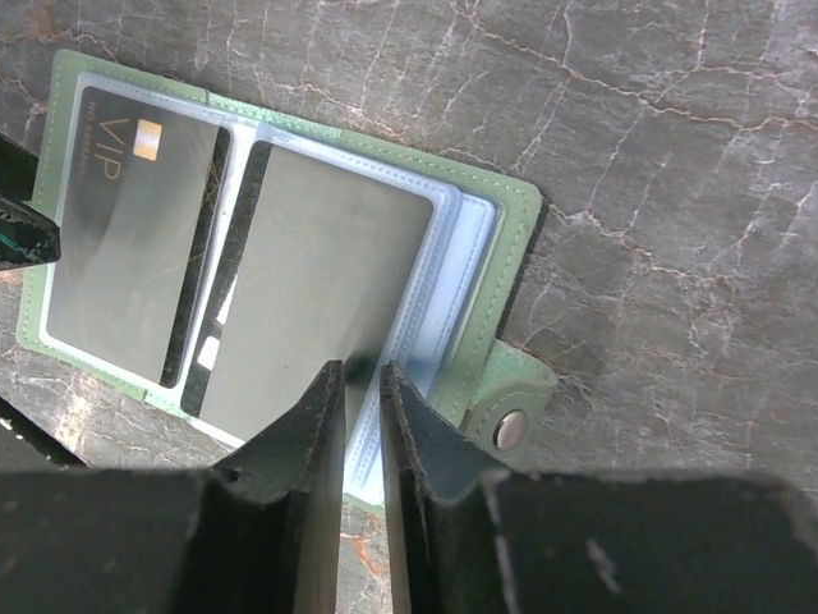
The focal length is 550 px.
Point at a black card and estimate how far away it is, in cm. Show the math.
Position in the image: (150, 152)
Edges: (104, 360), (157, 108)
Size in pixels = sqrt((157 - 104)^2 + (360 - 108)^2) = 258 px
Real size ≈ 8.5 cm
Depth = focal length * real size / size in pixels = 550 * 8.5 / 258 = 18.1 cm
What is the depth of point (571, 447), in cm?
15.1
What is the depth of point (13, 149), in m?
0.183
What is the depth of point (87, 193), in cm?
18.0
